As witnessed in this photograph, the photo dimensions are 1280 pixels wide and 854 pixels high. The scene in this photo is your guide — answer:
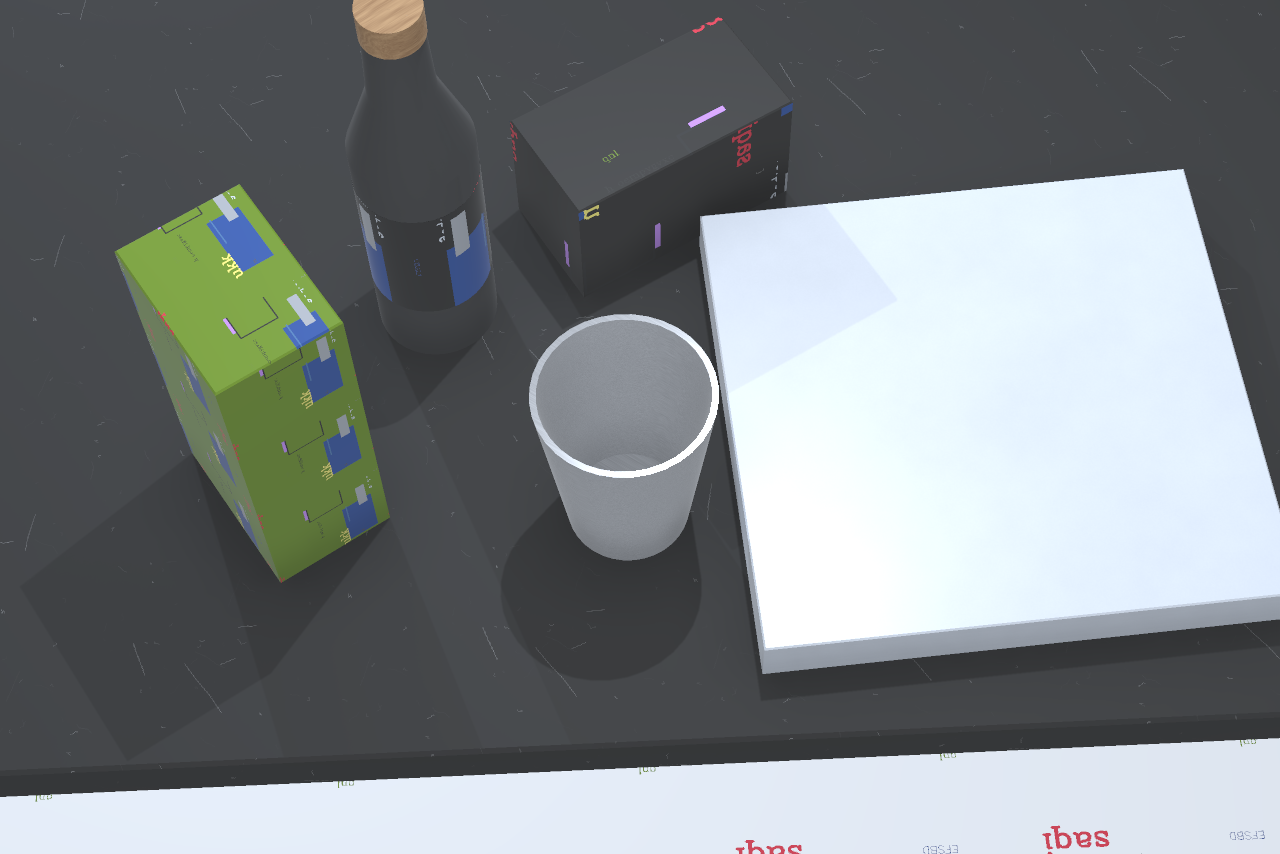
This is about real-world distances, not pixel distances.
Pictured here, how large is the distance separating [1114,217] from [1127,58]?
130 millimetres

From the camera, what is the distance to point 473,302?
43.54 inches

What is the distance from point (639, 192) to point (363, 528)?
0.693 ft

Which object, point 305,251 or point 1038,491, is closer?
point 1038,491

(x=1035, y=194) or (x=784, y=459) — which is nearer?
(x=784, y=459)

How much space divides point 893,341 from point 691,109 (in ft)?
0.499

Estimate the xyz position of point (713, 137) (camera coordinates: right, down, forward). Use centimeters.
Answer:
(3.6, -14.2, 110.2)

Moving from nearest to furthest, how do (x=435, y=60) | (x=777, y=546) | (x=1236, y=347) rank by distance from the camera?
(x=777, y=546), (x=1236, y=347), (x=435, y=60)

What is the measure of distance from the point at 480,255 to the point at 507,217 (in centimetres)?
9.3

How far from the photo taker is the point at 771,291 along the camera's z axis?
1.113 m

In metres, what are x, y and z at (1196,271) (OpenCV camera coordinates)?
(0.276, -0.077, 1.116)

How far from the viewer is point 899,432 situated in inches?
42.23

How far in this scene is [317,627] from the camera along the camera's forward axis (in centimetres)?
105.7

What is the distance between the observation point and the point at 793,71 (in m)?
1.217

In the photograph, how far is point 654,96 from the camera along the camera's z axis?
111.5 centimetres

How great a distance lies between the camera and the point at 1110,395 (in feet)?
3.547

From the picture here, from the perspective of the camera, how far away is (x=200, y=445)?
1.056 metres
